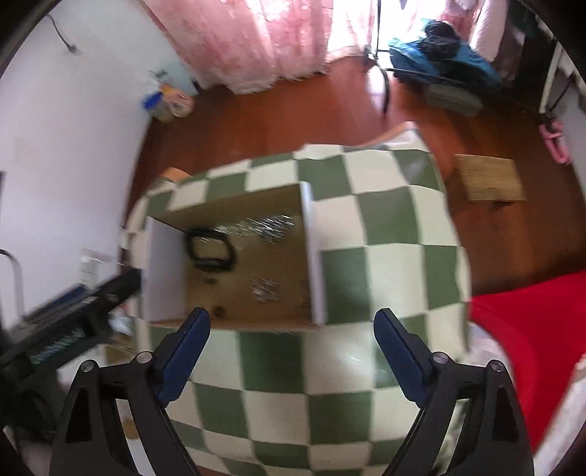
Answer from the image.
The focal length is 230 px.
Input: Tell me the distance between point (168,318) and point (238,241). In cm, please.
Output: 12.5 centimetres.
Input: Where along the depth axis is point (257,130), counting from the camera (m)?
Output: 0.891 metres.
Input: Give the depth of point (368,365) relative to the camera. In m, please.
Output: 0.207 metres.
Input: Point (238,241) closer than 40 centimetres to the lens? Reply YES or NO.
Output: YES.
